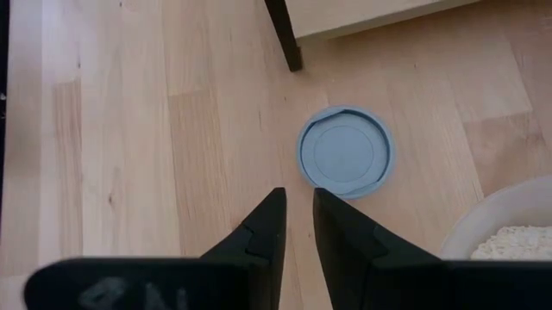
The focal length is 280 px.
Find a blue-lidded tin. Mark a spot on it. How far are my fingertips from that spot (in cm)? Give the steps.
Where the fingertips would meet: pixel (302, 202), depth ≈ 10.9 cm
Blue-lidded tin: pixel (346, 146), depth ≈ 18.6 cm
Forward = object depth - fingertip depth = 18.6 - 10.9 = 7.7 cm
Right of the fingertips ≈ 3.7 cm
Down from the fingertips ≈ -2.4 cm
Straight-line distance = √(forward² + right² + down²) = √(7.7² + 3.7² + (-2.4)²) = 8.9 cm
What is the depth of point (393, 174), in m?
0.206
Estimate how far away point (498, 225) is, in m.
0.172
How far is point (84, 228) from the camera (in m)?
0.246
